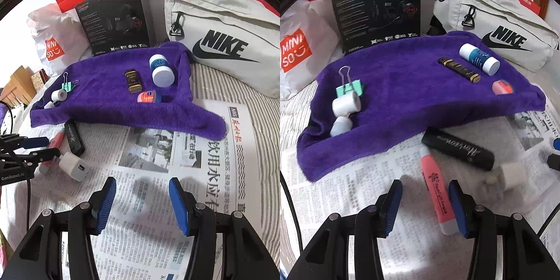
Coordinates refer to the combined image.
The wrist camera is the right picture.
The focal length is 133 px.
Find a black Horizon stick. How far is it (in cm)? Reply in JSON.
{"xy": [459, 150], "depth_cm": 12.9}
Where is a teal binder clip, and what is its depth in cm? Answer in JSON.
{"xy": [350, 88], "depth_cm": 15.6}
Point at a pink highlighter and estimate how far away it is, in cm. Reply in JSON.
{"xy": [436, 189], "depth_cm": 11.0}
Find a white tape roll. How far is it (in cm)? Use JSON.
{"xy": [346, 105], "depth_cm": 13.5}
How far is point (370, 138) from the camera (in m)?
0.117
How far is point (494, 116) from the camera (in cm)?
15.5
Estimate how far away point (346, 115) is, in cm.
13.9
